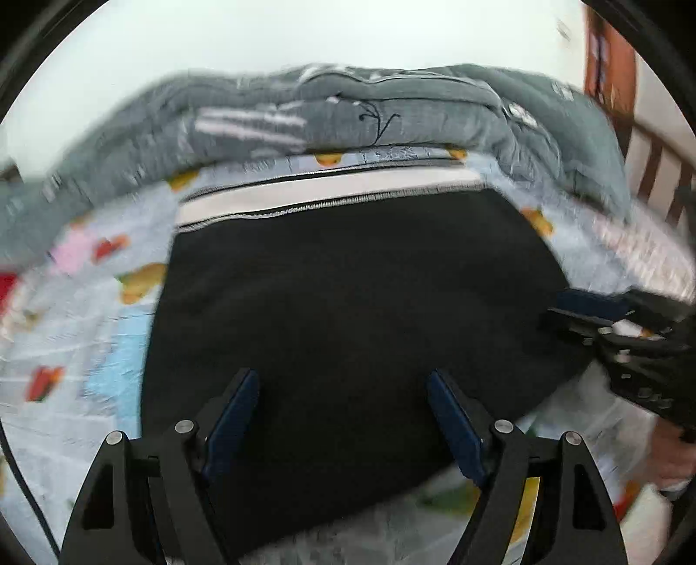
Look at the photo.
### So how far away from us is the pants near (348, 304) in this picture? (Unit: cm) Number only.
16.3

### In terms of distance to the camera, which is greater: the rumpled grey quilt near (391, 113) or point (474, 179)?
rumpled grey quilt near (391, 113)

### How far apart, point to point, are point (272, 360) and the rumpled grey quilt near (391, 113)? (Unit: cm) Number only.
41.9

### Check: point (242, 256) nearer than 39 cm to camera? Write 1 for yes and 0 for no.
1

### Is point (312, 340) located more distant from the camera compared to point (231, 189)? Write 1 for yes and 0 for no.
0

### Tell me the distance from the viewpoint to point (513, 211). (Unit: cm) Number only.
20.8

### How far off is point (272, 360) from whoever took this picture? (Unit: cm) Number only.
14.0

